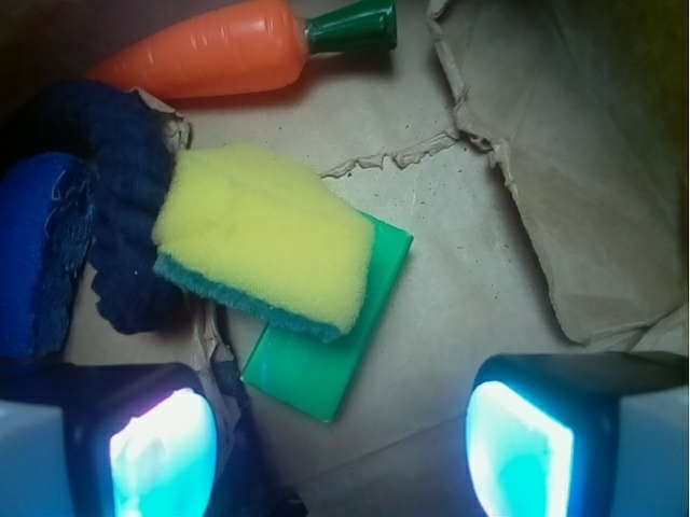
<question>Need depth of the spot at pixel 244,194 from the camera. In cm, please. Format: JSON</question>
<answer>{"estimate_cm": 7.3}</answer>
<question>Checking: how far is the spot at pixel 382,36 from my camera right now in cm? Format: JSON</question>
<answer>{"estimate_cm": 11.4}</answer>
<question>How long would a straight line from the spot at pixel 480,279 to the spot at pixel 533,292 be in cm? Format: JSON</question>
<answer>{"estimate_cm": 1.8}</answer>
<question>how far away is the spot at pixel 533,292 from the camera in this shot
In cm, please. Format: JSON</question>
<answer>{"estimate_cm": 11.5}</answer>
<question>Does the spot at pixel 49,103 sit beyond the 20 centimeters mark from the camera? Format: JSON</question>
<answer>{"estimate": false}</answer>
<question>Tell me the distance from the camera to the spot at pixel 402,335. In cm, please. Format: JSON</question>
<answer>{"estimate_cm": 11.6}</answer>
